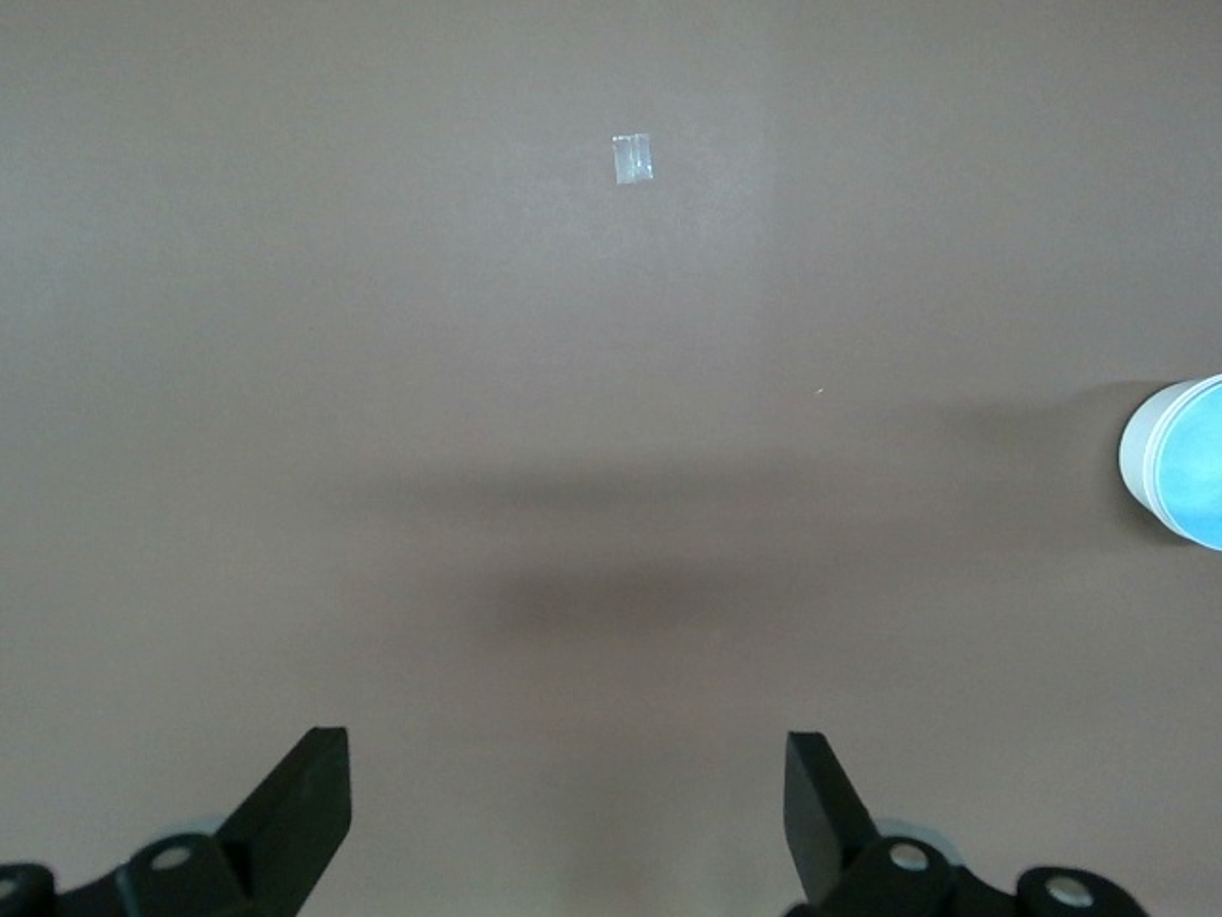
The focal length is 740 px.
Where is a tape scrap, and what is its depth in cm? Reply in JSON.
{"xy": [634, 159], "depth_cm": 48.8}
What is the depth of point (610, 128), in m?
0.48
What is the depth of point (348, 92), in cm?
47.9
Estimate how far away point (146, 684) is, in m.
0.57
